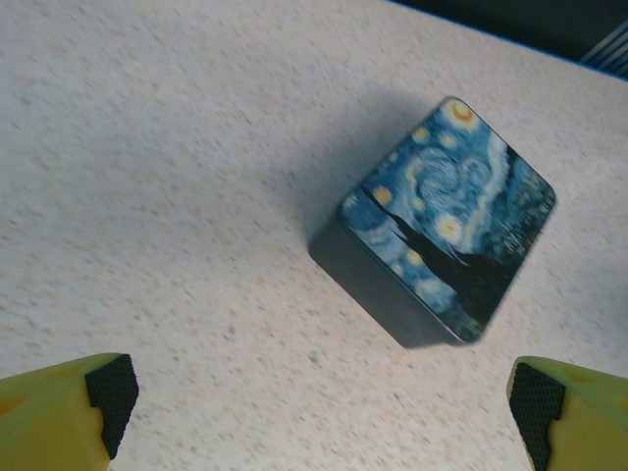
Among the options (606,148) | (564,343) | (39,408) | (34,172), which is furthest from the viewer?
(606,148)

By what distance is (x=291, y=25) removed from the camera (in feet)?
1.31

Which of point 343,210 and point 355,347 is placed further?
point 355,347

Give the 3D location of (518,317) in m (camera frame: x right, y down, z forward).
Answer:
(0.192, 0.077, 0.356)

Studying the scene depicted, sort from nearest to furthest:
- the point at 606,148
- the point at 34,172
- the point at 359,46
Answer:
the point at 34,172 < the point at 359,46 < the point at 606,148

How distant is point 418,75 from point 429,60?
3.4 centimetres

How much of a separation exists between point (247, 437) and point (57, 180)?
0.23 metres

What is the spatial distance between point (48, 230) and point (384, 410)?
0.899ft

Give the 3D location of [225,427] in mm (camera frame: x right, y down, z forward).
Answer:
(-59, 128, 252)

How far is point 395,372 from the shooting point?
30.1cm

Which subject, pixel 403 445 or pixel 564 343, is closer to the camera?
pixel 403 445

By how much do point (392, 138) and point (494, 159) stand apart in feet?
0.35

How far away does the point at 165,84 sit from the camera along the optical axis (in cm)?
32.9

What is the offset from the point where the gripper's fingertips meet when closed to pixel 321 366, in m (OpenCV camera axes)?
(0.004, 0.064, 0.192)

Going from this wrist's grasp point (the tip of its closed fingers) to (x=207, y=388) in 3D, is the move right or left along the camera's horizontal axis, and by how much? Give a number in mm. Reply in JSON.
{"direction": "left", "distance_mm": 73}

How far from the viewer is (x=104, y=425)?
83 millimetres

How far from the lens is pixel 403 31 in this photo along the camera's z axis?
0.45 meters

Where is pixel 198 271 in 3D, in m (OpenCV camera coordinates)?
(-0.085, 0.027, 0.282)

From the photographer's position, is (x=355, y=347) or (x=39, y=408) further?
(x=355, y=347)

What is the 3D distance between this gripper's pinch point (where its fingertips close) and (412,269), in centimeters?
17.0

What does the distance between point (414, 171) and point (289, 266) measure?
0.12 m

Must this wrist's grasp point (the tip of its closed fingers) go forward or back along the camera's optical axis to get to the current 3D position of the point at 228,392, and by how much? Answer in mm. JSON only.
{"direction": "forward", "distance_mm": 166}

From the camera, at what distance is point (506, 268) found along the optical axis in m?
0.28

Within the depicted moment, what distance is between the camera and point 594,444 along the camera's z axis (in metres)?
0.07

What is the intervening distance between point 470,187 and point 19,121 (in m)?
0.34

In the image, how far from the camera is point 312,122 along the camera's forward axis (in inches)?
14.29

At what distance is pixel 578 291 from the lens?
1.282 ft
